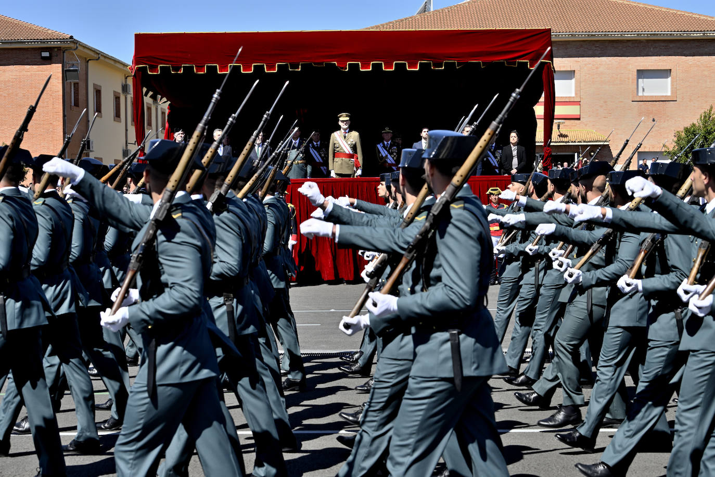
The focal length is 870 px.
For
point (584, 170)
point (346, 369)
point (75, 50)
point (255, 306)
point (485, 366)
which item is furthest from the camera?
point (75, 50)

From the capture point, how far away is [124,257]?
921 centimetres

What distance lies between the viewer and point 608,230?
6414 millimetres

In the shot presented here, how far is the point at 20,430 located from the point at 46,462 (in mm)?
1597

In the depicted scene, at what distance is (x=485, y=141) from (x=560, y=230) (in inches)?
100

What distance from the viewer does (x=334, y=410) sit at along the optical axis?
24.0ft

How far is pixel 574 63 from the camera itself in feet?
125

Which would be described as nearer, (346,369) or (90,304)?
(90,304)

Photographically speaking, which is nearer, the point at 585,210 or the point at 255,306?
the point at 585,210

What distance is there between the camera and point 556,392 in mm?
8484

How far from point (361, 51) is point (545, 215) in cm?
906

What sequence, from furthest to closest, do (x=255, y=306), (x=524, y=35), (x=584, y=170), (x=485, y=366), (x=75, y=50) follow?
(x=75, y=50), (x=524, y=35), (x=584, y=170), (x=255, y=306), (x=485, y=366)

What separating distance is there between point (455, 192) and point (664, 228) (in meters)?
1.29

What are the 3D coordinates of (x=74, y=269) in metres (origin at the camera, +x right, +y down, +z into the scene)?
(-2.37, 0.26, 7.28)

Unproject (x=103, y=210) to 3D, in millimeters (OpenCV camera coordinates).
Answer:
(-1225, -137, 4191)

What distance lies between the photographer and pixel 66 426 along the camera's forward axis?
6.82 metres

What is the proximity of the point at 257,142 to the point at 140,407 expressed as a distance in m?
11.6

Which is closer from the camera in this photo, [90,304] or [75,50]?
[90,304]

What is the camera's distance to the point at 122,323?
12.6 feet

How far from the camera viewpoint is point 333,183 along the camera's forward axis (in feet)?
51.7

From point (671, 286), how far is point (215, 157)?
10.3 ft

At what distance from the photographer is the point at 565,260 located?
6.50 metres

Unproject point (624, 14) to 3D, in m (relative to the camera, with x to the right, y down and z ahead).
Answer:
(12.56, -10.55, 40.88)
